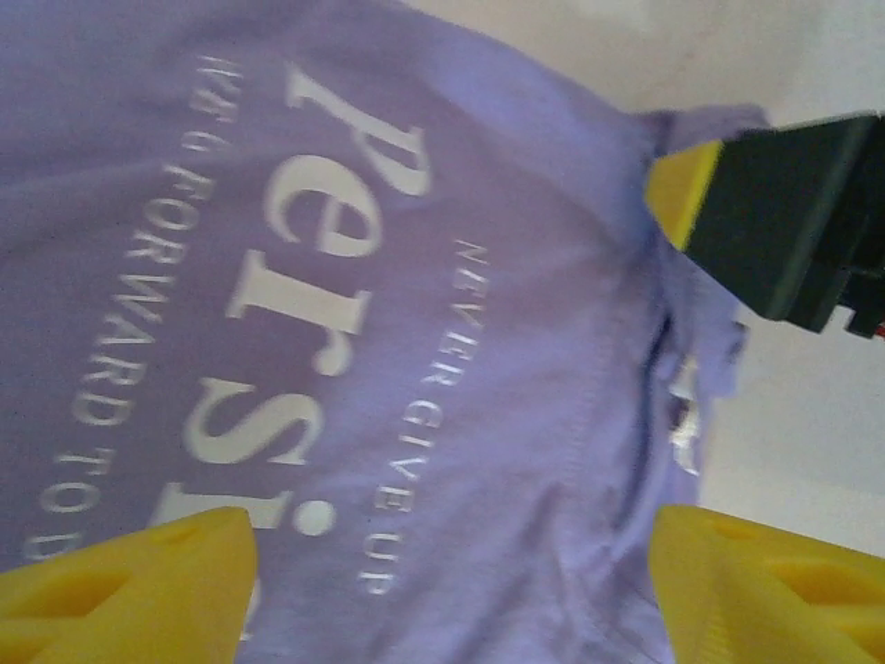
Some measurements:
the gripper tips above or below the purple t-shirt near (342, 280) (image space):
below
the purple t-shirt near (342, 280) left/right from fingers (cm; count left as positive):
3.3
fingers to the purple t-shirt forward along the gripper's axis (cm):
8.7
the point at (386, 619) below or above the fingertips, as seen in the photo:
below
